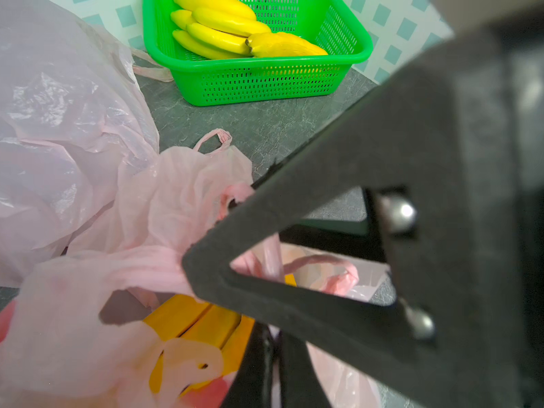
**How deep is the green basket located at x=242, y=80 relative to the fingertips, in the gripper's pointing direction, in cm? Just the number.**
35.2

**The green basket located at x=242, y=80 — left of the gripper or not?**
yep

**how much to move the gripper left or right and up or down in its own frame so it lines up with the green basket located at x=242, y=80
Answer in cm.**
5.5 to the left, then 8.1 up

